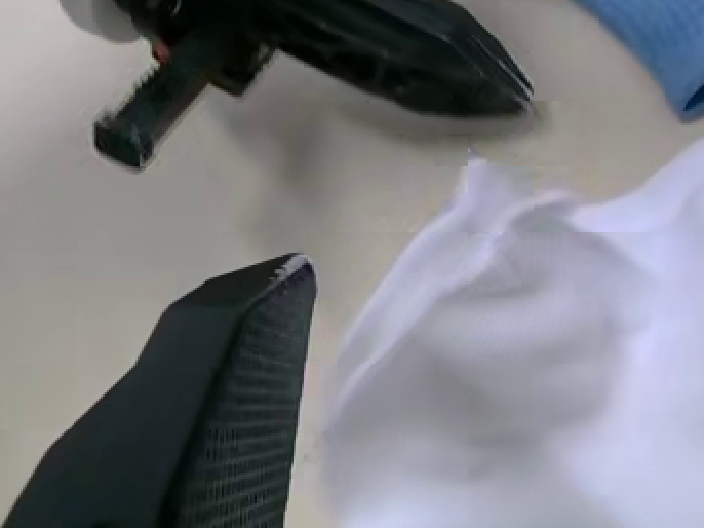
**Question:** How far into the scene is the spot at pixel x=232, y=395, counting from the camera, in millimetres? Return JSON.
**Answer:** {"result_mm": 73}

**Question:** Which is farther away in this picture, the spot at pixel x=171, y=422 or the spot at pixel x=177, y=54? Return JSON.
**Answer:** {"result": "spot at pixel x=177, y=54"}

**Question:** Give the depth of the spot at pixel x=427, y=387 relative to the camera. (in millimetres) Return JSON.
**Answer:** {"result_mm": 178}

**Question:** Can you tell how far the spot at pixel x=485, y=465 is from the camera, in millimetres? Return JSON.
**Answer:** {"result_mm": 164}

**Question:** What is the true 3D distance from the spot at pixel x=427, y=387 to the spot at pixel x=177, y=54, in millimetres? Return JSON.
**Answer:** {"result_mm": 106}

**Question:** The spot at pixel x=50, y=483 or the spot at pixel x=629, y=376: which one is nearer the camera? Return JSON.
**Answer:** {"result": "spot at pixel x=50, y=483"}

